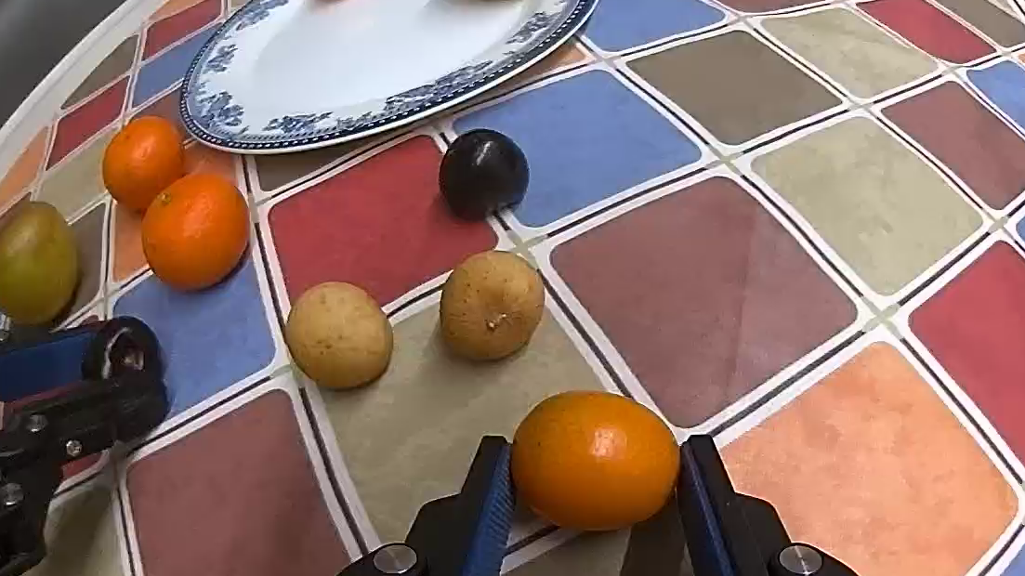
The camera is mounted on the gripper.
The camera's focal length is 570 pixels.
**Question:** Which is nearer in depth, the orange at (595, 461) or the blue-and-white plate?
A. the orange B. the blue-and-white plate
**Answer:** A

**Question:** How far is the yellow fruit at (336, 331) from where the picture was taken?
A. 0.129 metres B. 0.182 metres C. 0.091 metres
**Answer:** A

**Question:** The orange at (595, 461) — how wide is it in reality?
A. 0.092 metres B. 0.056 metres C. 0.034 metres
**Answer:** C

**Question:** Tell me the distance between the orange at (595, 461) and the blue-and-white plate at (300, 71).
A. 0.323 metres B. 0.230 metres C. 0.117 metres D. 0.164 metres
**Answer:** B

